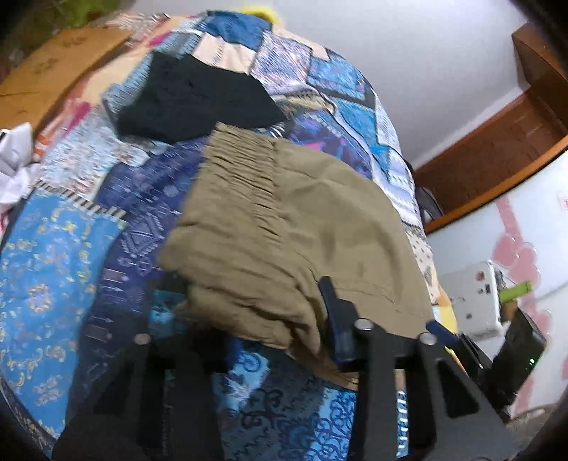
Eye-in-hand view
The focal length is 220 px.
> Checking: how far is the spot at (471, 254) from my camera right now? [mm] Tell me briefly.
Somewhere near 1004 mm.
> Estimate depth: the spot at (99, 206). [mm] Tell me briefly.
I'd say 151 mm.
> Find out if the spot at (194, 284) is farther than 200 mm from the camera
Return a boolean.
false
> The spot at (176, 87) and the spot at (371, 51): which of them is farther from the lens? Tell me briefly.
That's the spot at (371, 51).
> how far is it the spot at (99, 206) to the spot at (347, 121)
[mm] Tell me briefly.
The distance is about 427 mm.
